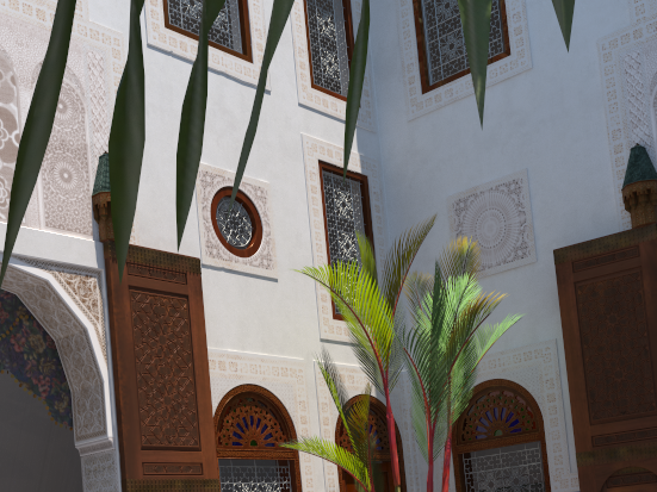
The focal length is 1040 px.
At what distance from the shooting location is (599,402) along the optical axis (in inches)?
219

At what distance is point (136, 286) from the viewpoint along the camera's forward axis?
5.06m

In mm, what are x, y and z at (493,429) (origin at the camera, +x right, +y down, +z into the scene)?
(975, 1070, 6108)

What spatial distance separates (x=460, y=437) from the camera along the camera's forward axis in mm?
6247

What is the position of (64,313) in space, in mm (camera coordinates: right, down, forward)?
(-1212, 310, 4845)

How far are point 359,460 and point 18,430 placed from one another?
3030 millimetres

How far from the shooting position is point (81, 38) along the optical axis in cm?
533

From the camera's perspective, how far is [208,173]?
5.74 meters

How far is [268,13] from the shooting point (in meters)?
6.50

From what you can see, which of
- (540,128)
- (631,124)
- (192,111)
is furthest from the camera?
(540,128)

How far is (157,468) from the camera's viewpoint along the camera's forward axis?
4.84 metres

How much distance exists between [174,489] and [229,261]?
1.35 metres

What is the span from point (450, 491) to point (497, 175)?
1892 mm

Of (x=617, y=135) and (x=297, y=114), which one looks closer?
(x=617, y=135)

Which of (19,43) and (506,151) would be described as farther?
(506,151)

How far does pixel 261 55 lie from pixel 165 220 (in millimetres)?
1390

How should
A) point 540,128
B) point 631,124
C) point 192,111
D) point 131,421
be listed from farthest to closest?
point 540,128 > point 631,124 > point 131,421 > point 192,111

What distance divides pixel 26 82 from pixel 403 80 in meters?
2.73

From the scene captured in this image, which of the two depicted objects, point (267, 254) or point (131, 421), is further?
point (267, 254)

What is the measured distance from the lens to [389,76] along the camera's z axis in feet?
23.2

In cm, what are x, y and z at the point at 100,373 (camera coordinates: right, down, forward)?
(-106, 58, 483)

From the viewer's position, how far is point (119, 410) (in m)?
4.78

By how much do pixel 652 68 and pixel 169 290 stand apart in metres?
2.80
